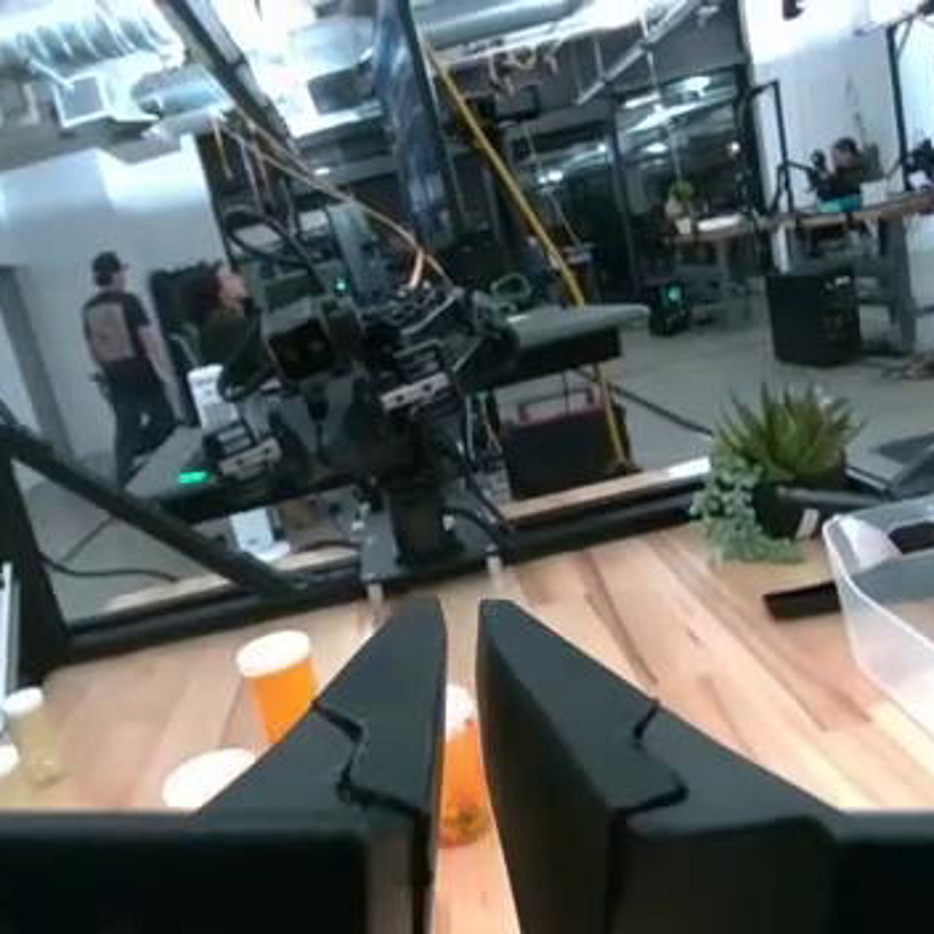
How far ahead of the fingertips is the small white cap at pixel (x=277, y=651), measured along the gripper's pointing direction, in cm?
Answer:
36.8 centimetres
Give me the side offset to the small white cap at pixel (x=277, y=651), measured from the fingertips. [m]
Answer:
0.083 metres to the left
